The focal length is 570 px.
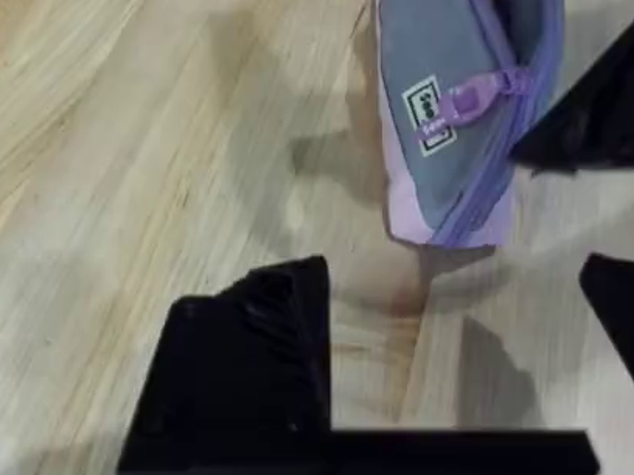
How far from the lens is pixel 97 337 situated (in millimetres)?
286

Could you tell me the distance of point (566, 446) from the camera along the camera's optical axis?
92 mm

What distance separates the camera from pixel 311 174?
1.098 feet

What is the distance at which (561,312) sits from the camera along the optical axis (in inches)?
12.57

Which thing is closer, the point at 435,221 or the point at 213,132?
the point at 435,221

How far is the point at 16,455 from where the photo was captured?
0.859 ft

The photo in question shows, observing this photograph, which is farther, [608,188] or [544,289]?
[608,188]

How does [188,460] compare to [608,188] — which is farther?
[608,188]

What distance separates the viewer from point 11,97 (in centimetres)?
33.2

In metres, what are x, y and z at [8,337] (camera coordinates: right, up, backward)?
(-0.151, -0.049, -0.281)

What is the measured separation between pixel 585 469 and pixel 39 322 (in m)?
0.27

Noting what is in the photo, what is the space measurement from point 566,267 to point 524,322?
0.149 feet

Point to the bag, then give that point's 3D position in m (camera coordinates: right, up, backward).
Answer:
[449, 118], at (0.068, 0.061, -0.287)

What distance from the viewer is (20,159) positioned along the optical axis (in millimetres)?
318

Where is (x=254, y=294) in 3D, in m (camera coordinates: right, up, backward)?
(-0.016, -0.014, -0.142)

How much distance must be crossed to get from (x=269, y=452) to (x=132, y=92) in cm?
29.3

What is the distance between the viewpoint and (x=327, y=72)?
1.195 ft
